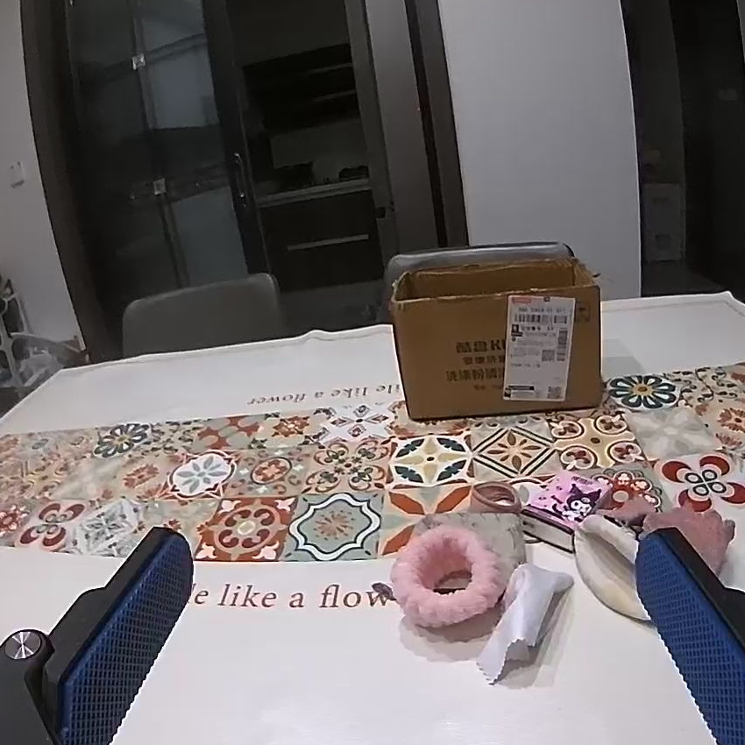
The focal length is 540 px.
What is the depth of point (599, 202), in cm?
160.0
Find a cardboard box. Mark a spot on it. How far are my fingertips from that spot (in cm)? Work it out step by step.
Where the fingertips would meet: at (412, 519), depth ≈ 13.1 cm
Cardboard box: at (465, 362), depth ≈ 60.0 cm
Ahead = object depth - fingertip depth = 60.0 - 13.1 = 46.9 cm
Right of the fingertips ≈ 5.9 cm
Down from the fingertips ≈ -5.4 cm
Straight-line distance = √(ahead² + right² + down²) = √(46.9² + 5.9² + (-5.4)²) = 47.6 cm
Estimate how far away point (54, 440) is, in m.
0.73
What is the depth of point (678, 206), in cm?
339.3
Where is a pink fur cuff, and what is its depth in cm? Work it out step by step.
Position in the image: (442, 551)
Edges: (395, 597), (494, 555)
Size in the image = √((494 - 395)² + (597 - 555)²) = 108 px
Actual size ≈ 7.4 cm
Depth = focal length · actual size / size in the image = 540 · 7.4 / 108 = 37.0 cm
